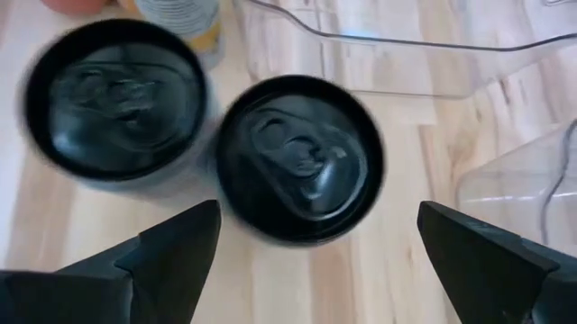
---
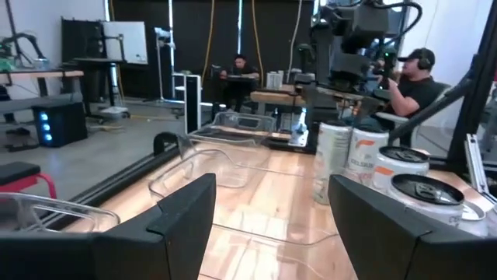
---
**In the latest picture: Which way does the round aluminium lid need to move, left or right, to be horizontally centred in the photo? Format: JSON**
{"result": "left"}

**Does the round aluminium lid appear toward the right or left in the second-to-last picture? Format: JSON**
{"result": "left"}

